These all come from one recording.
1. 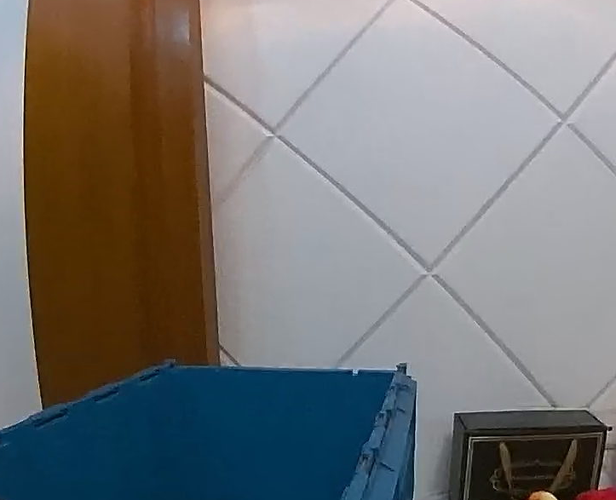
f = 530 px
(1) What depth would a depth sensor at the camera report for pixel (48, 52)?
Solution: Around 105.6 cm.
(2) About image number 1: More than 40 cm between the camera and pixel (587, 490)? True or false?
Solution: True.
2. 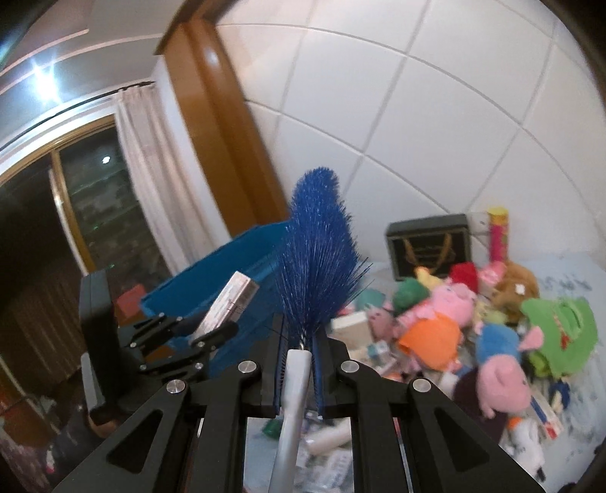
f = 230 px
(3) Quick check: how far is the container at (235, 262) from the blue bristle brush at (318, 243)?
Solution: Around 78.5 cm.
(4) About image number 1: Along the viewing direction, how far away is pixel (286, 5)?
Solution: Around 108.1 cm.
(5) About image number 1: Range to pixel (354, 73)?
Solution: Around 104.8 cm.
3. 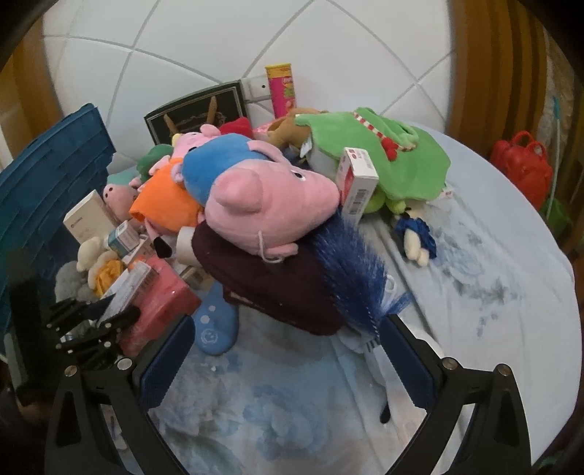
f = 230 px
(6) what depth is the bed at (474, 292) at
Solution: Around 20.7 cm.
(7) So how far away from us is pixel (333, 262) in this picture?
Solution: Around 18.4 cm.
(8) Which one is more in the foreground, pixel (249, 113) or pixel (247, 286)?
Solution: Pixel (247, 286).
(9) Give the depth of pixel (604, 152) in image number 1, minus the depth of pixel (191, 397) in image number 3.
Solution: 73.6 cm.
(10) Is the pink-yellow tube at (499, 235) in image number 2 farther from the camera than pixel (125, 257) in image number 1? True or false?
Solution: False.
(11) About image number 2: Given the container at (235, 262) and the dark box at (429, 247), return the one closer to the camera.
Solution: The dark box.
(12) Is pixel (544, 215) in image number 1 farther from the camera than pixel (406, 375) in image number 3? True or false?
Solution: True.
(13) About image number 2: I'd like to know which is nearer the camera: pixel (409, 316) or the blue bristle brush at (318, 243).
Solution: The blue bristle brush at (318, 243).
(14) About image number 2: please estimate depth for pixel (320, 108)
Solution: Around 81.0 cm.
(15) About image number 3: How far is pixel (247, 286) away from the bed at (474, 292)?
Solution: Around 27.0 cm.
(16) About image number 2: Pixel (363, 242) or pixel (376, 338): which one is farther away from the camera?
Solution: Pixel (363, 242).
